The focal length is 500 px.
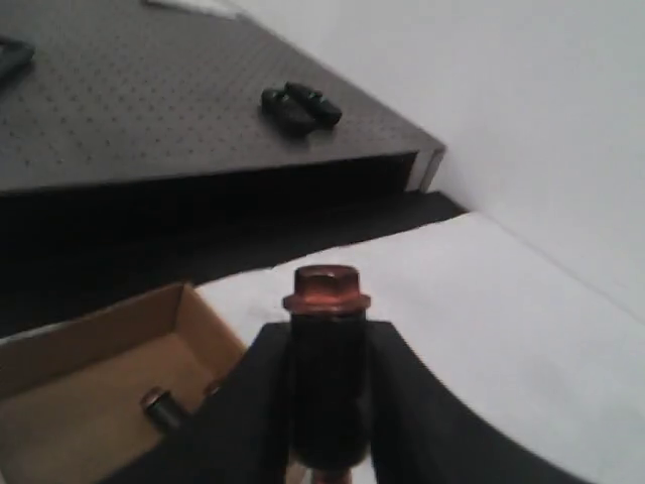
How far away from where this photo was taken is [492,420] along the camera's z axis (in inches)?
12.53

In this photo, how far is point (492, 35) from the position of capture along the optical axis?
57.7 centimetres

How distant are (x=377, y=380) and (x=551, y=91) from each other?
53.4 cm

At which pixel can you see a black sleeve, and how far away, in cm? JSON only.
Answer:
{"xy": [325, 388], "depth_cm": 10.1}

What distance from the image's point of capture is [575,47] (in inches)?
20.69

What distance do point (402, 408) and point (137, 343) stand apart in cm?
25.1

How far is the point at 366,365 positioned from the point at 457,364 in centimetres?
25.8

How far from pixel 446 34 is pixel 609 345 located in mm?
400

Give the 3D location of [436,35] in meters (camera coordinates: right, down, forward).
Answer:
(0.142, -0.230, 0.624)

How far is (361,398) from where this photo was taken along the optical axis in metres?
0.104

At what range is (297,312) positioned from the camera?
0.105m

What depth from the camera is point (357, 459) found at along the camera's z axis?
102 mm

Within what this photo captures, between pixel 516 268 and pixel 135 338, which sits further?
pixel 516 268

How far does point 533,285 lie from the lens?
42.1 centimetres

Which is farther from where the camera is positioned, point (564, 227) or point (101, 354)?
point (564, 227)

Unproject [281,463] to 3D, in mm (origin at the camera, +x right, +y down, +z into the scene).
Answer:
(-8, 47, 98)

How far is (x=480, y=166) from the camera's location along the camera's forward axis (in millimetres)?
604

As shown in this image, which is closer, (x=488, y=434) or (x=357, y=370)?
(x=488, y=434)
